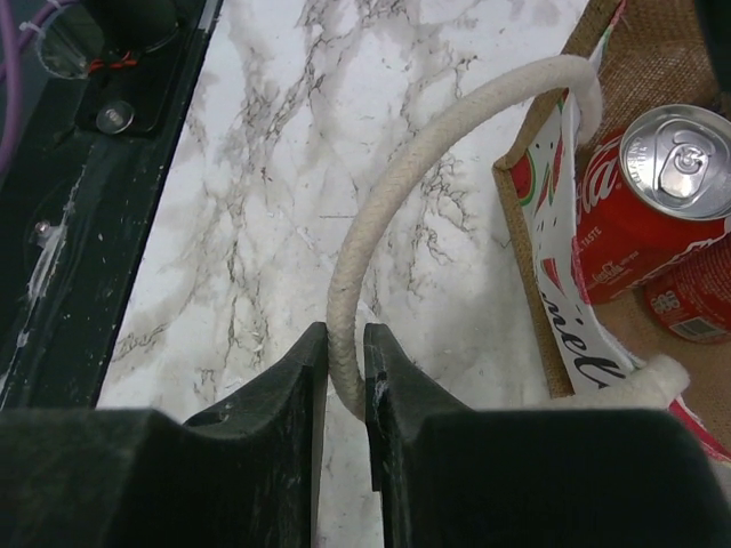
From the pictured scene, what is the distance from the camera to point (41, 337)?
12.04 inches

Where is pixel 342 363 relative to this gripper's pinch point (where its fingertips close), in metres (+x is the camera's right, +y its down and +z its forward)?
(-0.001, 0.008, -0.015)

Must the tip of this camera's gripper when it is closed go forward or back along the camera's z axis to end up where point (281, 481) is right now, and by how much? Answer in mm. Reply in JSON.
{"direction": "back", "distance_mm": 91}

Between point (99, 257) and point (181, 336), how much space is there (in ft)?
0.296

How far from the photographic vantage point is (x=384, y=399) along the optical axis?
0.281 feet

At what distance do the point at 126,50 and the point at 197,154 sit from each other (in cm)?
11.6

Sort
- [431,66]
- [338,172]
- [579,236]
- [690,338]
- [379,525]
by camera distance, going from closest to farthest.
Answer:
1. [379,525]
2. [579,236]
3. [690,338]
4. [338,172]
5. [431,66]

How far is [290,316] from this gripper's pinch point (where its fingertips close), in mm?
154

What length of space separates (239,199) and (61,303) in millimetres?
144

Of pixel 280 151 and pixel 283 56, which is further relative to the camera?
pixel 283 56

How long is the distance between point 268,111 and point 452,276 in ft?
0.629

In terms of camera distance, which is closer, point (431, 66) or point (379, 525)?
point (379, 525)

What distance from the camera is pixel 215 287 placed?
0.307m

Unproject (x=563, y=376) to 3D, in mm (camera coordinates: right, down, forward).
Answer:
(115, 59, 263)

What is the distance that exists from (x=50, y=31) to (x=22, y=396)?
315 mm

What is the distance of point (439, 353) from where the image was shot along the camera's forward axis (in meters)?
0.281

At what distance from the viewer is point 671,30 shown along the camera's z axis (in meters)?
0.183

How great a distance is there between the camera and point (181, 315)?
0.303 meters

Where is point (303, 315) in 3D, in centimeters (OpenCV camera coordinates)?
(-4.2, 2.6, 29.6)

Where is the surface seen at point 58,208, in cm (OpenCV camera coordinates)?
(-23.2, -5.1, 33.3)

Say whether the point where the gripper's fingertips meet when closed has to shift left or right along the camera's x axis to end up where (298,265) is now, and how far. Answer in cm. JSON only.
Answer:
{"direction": "left", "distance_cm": 4.0}

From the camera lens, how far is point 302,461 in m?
0.078

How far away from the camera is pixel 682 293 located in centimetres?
23.1

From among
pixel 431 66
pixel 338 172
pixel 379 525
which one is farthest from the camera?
pixel 431 66

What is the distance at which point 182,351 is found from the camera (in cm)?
29.6

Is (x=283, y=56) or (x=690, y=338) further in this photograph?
(x=283, y=56)

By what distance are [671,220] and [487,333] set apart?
0.128 metres
